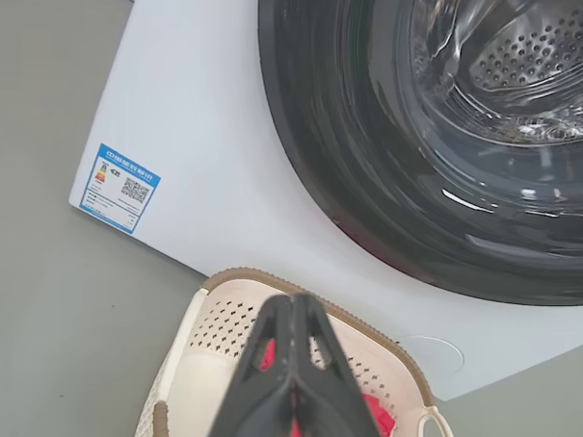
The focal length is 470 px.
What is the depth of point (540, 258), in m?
0.469
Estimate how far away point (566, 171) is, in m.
0.457
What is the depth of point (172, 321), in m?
0.588
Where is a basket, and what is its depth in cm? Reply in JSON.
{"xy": [199, 361], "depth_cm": 57.3}
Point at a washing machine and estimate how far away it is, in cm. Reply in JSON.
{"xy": [499, 115], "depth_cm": 44.5}
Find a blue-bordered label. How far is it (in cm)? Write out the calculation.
Location: (122, 183)
Edges: (89, 175), (147, 204)
Apparent span = √((147 − 89)² + (204 − 175)²) = 65 px
Real span ≈ 7.5 cm
Distance = focal length × real span / apparent span = 470 × 7.5 / 65 = 54.2 cm
